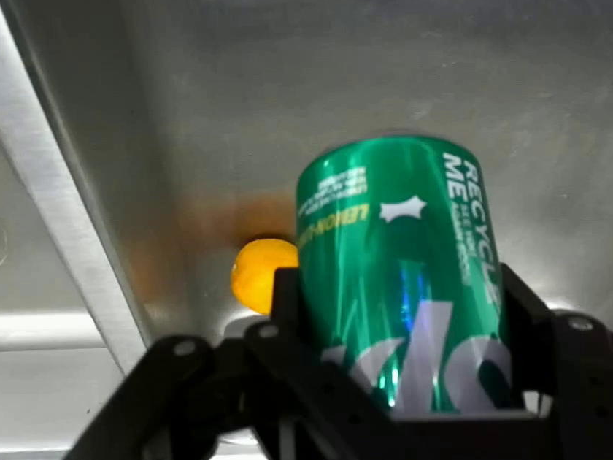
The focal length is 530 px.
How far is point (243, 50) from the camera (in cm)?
31.2
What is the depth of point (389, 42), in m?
0.313
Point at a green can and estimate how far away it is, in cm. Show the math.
Position in the image: (396, 244)
Edges: (302, 289), (498, 265)
Apparent span = sqrt((498 - 302)^2 + (289 - 265)^2) = 197 px
Physical span: about 5.2 cm
Depth = focal length * physical span / apparent span = 530 * 5.2 / 197 = 14.0 cm
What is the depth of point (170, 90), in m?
0.322
